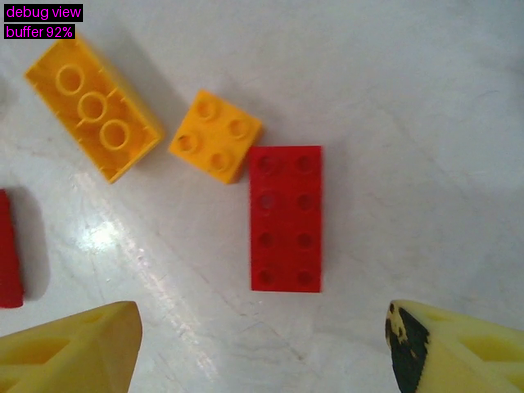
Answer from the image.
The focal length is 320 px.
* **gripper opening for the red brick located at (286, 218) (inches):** 1.2
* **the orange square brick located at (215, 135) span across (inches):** 1.2
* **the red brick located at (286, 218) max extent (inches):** 2.4
